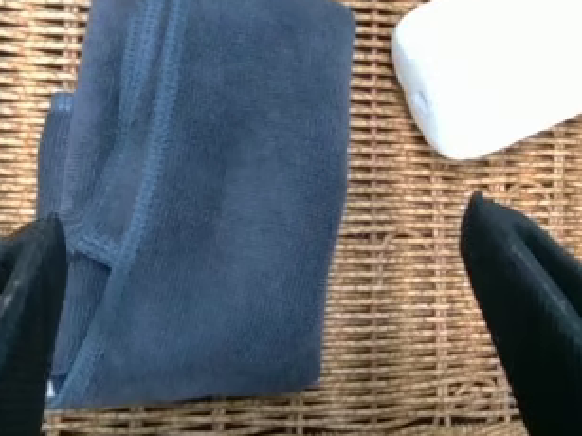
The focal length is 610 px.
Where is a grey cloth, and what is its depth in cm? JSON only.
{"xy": [194, 145], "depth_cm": 18.0}
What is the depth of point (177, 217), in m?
0.18
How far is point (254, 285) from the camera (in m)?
0.19
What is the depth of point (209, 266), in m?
0.18
